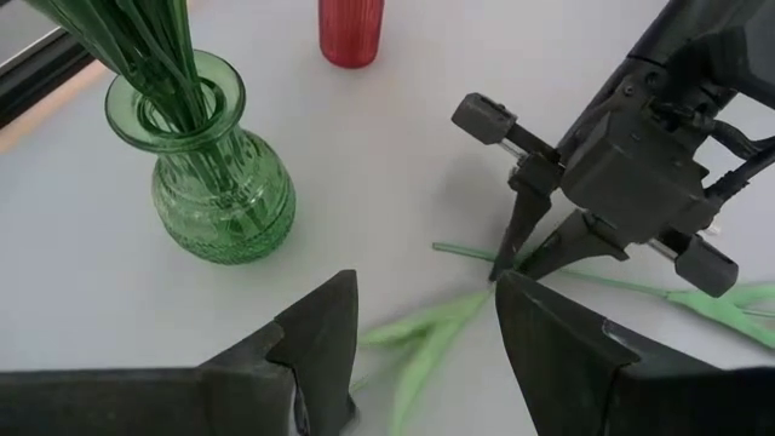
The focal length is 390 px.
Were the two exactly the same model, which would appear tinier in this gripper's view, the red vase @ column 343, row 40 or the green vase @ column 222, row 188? the red vase
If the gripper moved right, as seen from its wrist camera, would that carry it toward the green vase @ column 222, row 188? no
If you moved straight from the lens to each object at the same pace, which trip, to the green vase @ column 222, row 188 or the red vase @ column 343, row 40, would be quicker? the green vase
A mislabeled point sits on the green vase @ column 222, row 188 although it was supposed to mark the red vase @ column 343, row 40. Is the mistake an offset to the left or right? left
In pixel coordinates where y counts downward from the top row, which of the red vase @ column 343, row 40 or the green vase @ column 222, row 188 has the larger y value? the green vase
